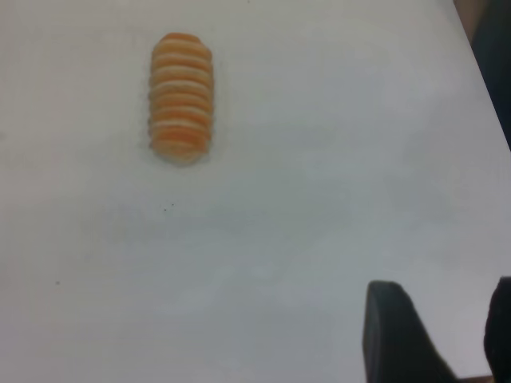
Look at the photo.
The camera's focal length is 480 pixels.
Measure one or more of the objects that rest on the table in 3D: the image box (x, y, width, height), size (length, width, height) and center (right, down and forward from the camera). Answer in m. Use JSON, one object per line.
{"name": "orange ridged bread roll", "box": [149, 33, 64, 131], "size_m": [0.136, 0.060, 0.044], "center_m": [-0.073, -0.091, 0.488]}

